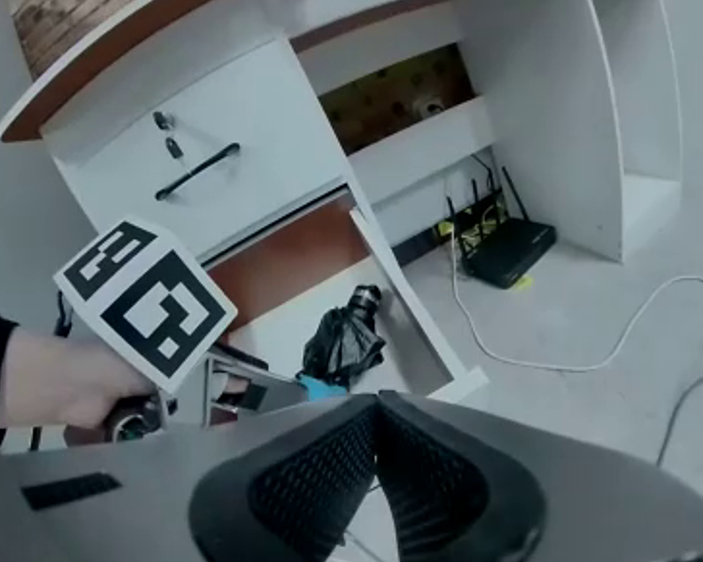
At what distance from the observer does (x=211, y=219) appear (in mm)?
324

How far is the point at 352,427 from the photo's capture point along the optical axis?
9.3 cm

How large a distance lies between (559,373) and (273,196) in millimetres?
561

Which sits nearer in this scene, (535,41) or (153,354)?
(153,354)

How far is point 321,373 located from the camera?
33.7 centimetres

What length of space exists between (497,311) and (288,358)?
48.9 cm

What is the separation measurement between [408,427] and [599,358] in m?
0.56

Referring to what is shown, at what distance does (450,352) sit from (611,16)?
84.4 centimetres

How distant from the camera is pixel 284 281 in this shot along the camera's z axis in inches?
16.99

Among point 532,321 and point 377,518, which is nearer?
point 377,518

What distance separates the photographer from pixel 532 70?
47.2 centimetres

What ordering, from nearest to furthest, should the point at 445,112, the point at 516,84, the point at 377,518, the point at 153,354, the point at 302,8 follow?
1. the point at 153,354
2. the point at 302,8
3. the point at 377,518
4. the point at 516,84
5. the point at 445,112

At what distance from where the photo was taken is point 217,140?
0.29 meters

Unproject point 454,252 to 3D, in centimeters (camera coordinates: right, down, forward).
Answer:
(32.8, -8.9, 88.7)

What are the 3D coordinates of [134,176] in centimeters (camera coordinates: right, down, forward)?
(-25.4, -11.4, 28.7)

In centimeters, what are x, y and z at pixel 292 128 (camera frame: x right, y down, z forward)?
(-6.8, -16.9, 29.9)

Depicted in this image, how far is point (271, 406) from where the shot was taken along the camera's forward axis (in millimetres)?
222

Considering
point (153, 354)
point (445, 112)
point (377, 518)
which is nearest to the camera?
point (153, 354)

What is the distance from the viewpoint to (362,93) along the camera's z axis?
76.9 cm

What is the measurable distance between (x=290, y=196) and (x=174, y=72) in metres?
0.20

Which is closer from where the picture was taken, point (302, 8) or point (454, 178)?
point (302, 8)

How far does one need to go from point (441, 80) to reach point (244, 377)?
0.98 metres

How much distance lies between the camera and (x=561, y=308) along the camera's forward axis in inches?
21.70
